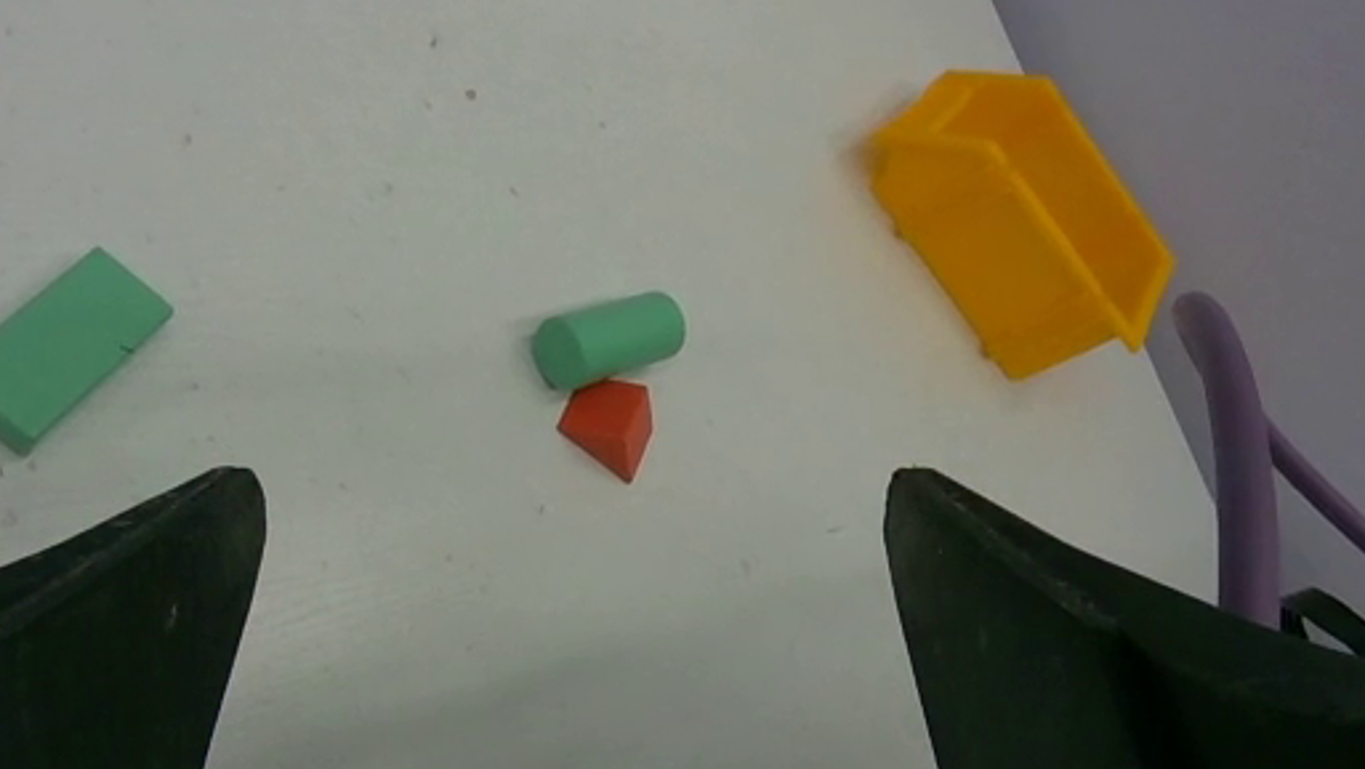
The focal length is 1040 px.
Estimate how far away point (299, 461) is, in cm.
34.0
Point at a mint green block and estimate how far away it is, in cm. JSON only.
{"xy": [38, 363], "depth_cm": 28.8}
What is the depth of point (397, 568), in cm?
34.7
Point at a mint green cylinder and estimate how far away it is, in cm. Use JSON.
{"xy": [584, 347], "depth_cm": 39.5}
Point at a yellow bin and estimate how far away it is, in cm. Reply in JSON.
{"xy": [996, 187], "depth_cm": 57.1}
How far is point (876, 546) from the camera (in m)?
0.501
